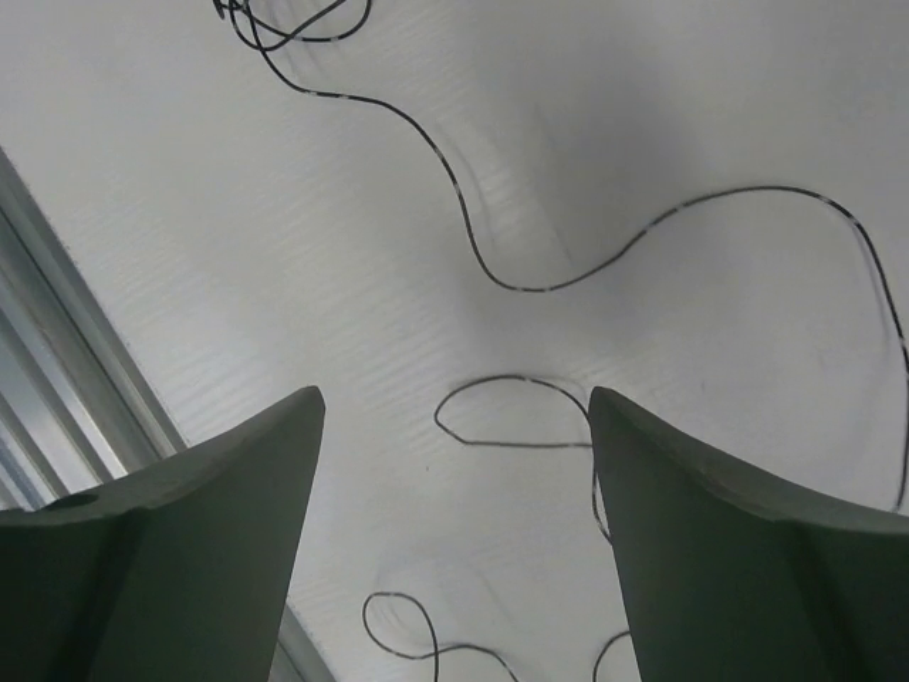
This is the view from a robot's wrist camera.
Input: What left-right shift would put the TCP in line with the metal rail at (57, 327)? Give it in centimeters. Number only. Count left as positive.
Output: +18.6
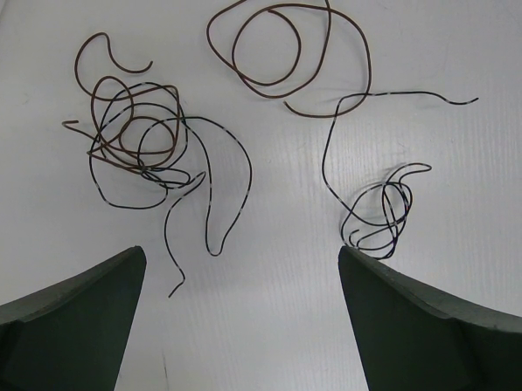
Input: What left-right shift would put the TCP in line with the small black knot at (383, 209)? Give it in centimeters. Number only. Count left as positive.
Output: -10.9
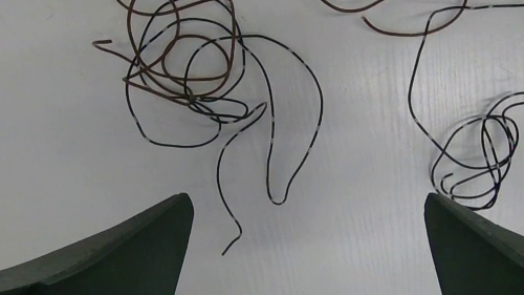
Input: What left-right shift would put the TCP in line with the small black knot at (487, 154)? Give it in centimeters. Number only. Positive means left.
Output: -11.5
